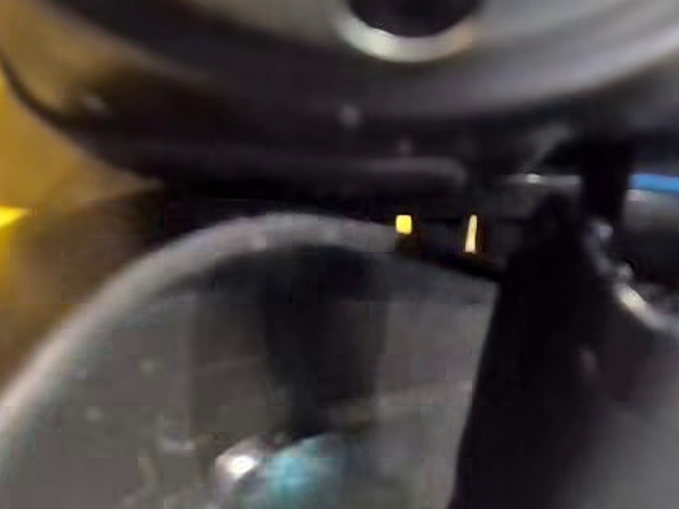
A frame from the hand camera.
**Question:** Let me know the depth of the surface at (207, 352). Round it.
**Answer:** 3 inches, roughly.

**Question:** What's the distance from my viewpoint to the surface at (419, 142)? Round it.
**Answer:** Roughly 2 inches from the viewpoint.

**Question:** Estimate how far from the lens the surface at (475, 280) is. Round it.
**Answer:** Estimated at 3 inches.

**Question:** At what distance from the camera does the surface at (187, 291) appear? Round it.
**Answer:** About 3 inches from the camera.

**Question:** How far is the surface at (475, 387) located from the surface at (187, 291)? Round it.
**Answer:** Somewhere around 2 inches.

